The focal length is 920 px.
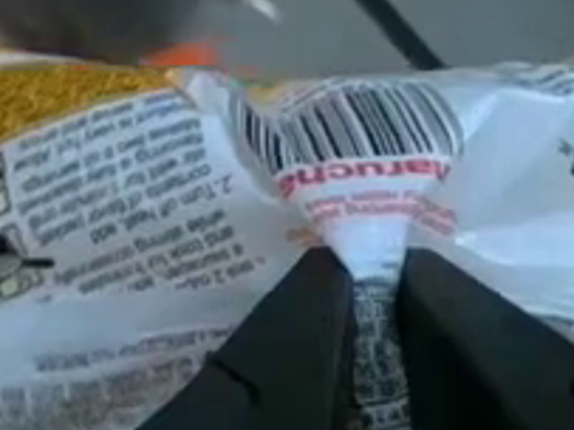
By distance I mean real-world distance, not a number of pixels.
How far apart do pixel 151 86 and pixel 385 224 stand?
0.117 feet

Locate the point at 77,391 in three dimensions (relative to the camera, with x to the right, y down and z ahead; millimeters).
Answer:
(-25, 21, 113)

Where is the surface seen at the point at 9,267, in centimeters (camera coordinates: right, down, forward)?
(-3.5, 0.6, 11.6)

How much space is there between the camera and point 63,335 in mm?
114

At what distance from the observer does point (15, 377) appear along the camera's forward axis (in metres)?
0.115

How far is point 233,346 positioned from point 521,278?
1.65 inches

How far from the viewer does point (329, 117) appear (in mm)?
110

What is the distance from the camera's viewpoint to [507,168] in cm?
10.9

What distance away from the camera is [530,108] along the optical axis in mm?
111

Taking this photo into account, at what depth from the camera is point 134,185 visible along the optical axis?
0.366 feet

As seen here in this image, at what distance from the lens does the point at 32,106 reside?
12.1cm

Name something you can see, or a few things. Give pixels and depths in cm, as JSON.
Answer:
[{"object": "yellow packet", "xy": [179, 236], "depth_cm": 11.0}]

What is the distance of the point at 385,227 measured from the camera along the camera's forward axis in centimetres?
10.2

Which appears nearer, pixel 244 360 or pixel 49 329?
pixel 244 360

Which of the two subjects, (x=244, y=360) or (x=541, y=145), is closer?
(x=244, y=360)

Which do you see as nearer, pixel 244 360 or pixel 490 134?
pixel 244 360

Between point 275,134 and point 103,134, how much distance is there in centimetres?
2.2

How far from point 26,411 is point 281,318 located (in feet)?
0.147
